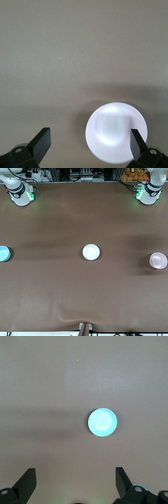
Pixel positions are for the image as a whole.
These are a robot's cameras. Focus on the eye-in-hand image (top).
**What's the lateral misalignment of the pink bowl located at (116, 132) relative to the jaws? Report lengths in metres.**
0.048 m right

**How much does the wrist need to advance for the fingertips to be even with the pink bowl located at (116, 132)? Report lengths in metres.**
0.132 m

